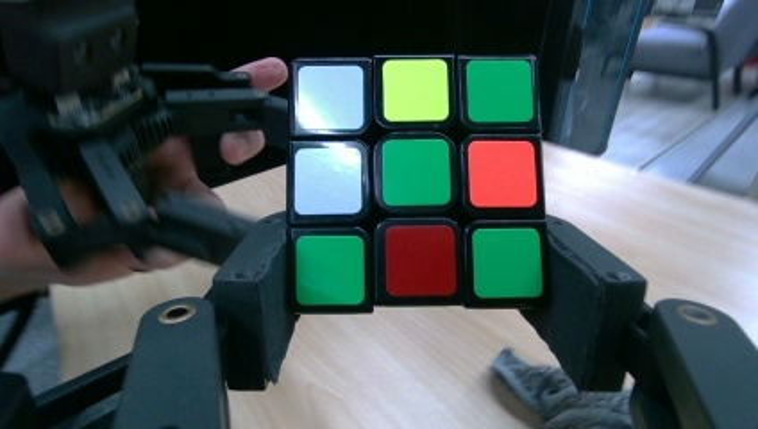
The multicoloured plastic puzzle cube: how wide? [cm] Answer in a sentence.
The multicoloured plastic puzzle cube is roughly 5.4 cm across.
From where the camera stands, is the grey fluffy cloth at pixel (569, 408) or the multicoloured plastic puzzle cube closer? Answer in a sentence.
The grey fluffy cloth at pixel (569, 408) and the multicoloured plastic puzzle cube differ in depth, and the closer of them is the multicoloured plastic puzzle cube.
